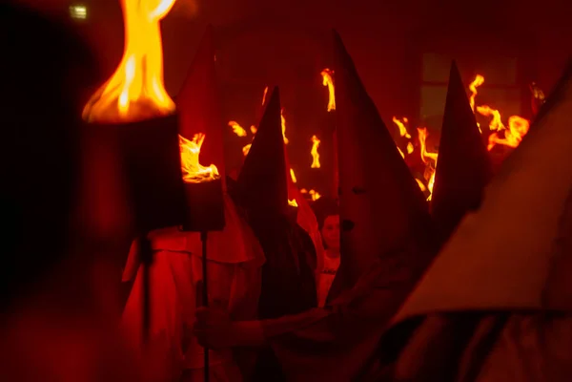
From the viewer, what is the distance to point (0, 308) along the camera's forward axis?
97.8 inches

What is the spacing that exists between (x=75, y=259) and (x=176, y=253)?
0.92 meters

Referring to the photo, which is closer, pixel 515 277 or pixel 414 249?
pixel 515 277

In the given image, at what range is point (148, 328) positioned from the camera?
294 centimetres

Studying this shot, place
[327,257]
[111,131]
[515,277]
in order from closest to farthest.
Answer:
[515,277]
[111,131]
[327,257]

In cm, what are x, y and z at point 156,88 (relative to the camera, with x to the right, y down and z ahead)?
(-40, -32, 214)

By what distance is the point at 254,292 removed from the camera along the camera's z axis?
10.0 ft

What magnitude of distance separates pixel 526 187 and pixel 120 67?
155 cm

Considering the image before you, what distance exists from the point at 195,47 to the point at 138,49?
143 inches

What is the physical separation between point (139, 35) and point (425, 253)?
1.55 meters

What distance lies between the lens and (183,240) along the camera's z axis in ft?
9.72

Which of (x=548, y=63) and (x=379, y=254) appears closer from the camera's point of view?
(x=379, y=254)

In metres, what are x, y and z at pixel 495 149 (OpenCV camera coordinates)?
(1.37, -0.27, 4.53)

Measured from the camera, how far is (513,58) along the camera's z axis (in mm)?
6449

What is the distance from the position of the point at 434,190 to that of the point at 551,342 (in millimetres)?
2393

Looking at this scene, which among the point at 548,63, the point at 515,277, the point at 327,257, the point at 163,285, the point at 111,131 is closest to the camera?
the point at 515,277

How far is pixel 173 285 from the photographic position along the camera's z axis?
295 cm

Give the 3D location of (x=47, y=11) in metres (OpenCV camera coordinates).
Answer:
(-0.52, -0.39, 1.51)

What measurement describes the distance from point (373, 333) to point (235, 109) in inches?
147

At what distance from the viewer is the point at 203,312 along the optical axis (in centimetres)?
280

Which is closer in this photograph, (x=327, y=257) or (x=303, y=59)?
(x=327, y=257)

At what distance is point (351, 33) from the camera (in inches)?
252

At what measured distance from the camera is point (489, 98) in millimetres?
6371
